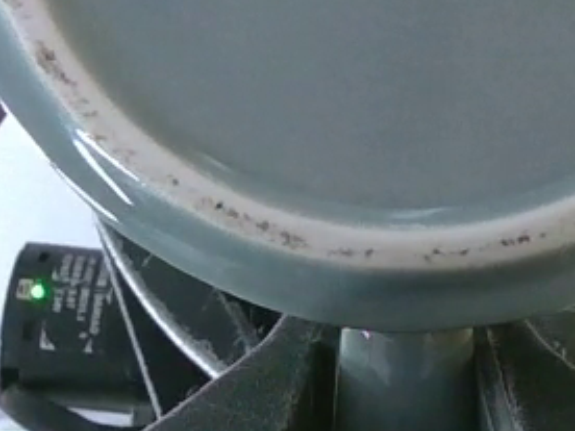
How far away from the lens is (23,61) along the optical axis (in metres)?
0.094

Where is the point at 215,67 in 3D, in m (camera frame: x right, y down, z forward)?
(-0.007, -0.015, 0.094)

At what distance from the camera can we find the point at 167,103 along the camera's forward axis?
0.311ft

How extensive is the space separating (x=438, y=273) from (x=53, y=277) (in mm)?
250

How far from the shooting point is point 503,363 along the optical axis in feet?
0.320

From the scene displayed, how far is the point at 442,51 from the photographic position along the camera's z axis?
0.299 feet

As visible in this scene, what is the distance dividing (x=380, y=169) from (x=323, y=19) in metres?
0.016

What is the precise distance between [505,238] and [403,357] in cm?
2.1

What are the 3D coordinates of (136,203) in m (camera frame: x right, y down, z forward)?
(-0.015, -0.001, 0.094)

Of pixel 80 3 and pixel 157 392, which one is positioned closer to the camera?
pixel 80 3

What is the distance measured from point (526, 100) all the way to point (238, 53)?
0.098ft

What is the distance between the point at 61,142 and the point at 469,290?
0.144ft

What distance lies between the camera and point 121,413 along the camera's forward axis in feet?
1.079

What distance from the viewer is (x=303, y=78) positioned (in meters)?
0.093

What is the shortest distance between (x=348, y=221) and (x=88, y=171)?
0.090 ft

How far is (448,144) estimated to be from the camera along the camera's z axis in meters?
0.091

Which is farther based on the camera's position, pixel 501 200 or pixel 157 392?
pixel 157 392

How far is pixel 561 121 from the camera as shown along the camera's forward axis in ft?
0.293

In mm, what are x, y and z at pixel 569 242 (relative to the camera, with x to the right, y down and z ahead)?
(28, 3, 86)

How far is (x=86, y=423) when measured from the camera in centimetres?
32.5

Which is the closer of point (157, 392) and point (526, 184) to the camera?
point (526, 184)
